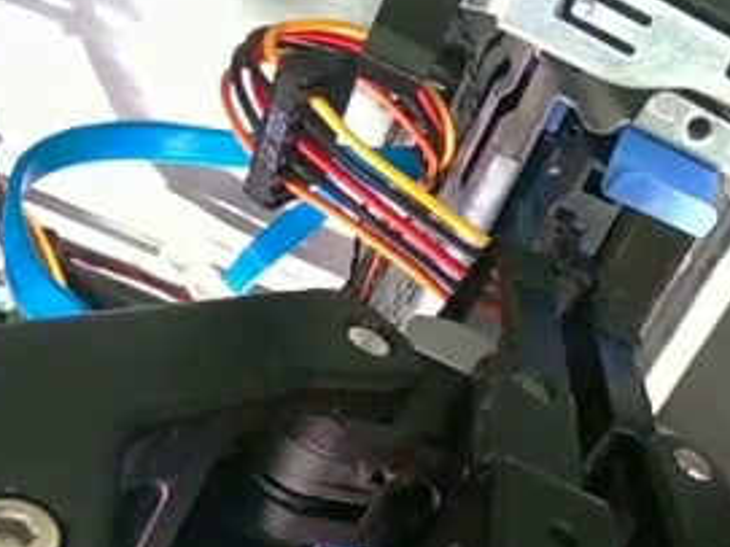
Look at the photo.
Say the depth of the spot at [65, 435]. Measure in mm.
81
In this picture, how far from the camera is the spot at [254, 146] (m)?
0.167
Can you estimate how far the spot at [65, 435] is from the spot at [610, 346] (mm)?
83
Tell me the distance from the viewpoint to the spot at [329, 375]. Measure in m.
0.105
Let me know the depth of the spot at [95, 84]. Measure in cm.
32.0
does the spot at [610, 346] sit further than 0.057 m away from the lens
Yes.
